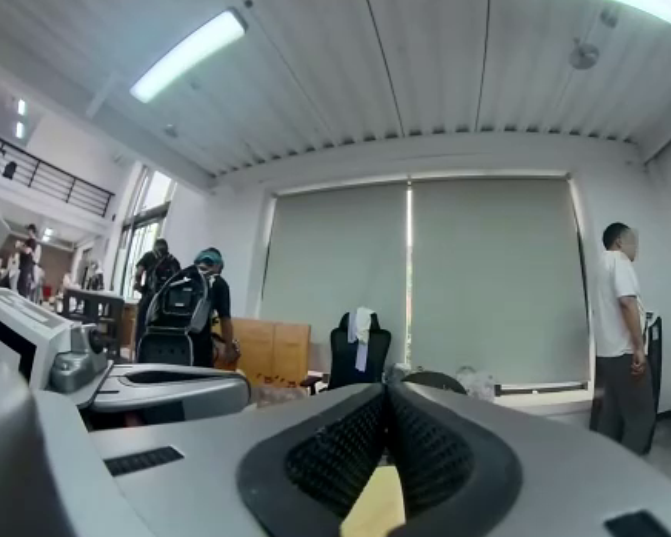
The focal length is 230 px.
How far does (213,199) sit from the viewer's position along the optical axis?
3.933 meters

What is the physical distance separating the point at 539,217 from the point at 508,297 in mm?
986

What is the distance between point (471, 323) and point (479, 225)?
3.555 ft

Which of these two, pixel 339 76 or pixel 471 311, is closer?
pixel 339 76

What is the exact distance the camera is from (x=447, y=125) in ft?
7.054

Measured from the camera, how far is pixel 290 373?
2393 millimetres

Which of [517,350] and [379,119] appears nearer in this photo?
[517,350]

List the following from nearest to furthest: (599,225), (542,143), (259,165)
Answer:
(599,225), (542,143), (259,165)

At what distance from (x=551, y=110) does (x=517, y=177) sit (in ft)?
2.793

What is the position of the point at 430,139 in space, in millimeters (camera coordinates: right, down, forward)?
(1051, -1531, 2356)

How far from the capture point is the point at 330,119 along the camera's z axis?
238.6 centimetres

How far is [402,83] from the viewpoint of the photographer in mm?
1776

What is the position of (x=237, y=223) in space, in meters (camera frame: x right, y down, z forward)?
(-1.502, -0.670, 3.516)

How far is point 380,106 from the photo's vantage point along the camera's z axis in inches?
82.85

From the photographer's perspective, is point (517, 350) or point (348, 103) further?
point (348, 103)

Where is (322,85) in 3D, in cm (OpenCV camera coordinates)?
(-19.7, -176.1, 194.4)

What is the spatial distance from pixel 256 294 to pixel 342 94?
2.656 meters

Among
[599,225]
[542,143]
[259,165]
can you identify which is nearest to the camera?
[599,225]

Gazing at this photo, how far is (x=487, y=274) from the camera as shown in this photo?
209.5 centimetres

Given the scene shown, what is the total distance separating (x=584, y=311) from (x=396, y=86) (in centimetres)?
301.0

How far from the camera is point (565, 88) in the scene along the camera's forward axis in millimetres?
1175

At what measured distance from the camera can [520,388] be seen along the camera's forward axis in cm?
174.1

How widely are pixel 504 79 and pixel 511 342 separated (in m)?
2.592
